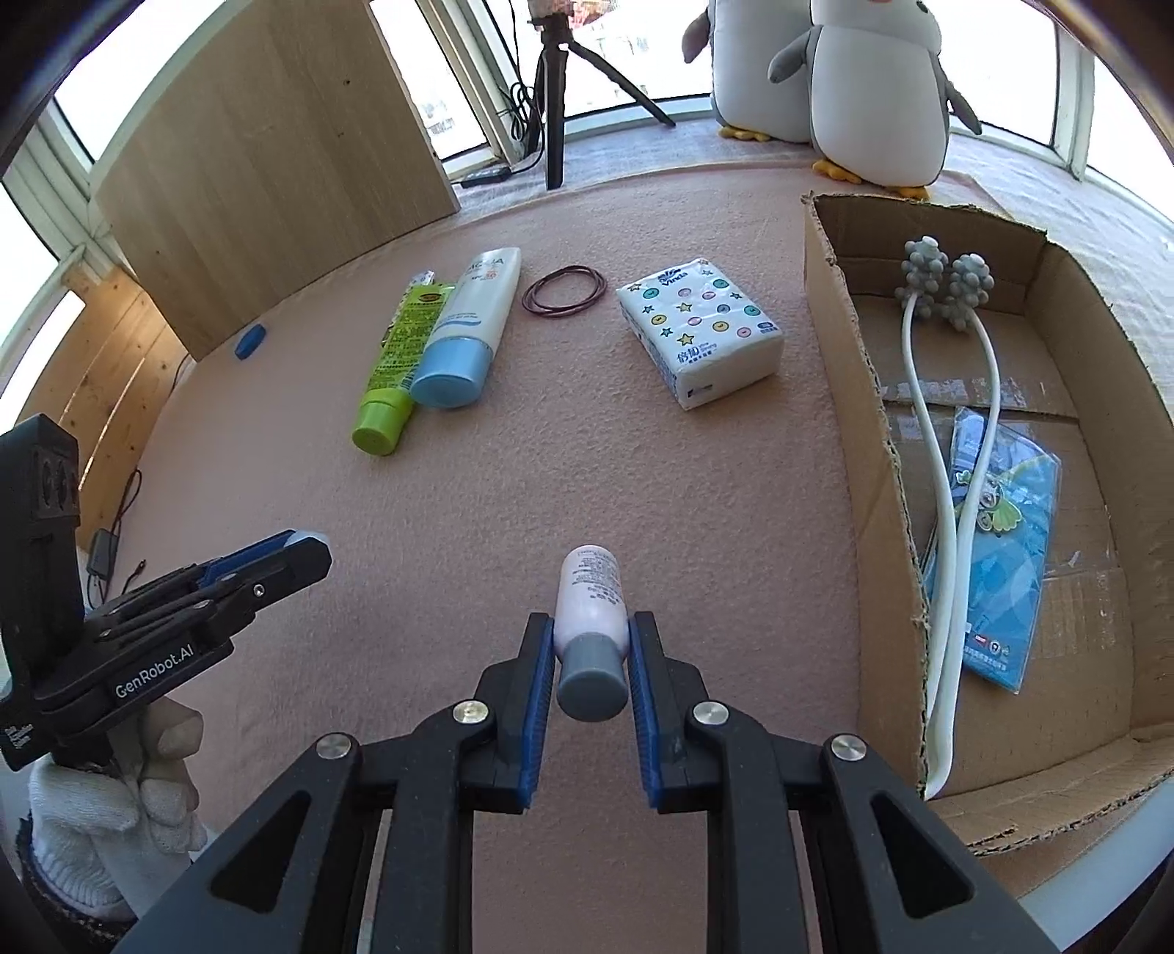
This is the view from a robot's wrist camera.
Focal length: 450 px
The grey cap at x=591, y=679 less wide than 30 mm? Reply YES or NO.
YES.
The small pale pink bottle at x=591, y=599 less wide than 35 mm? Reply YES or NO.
YES.
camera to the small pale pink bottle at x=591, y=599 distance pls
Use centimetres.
Approx. 11.7 cm.
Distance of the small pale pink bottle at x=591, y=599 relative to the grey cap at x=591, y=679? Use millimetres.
Approx. 28 mm.
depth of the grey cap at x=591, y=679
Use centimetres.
Approx. 9.3 cm.
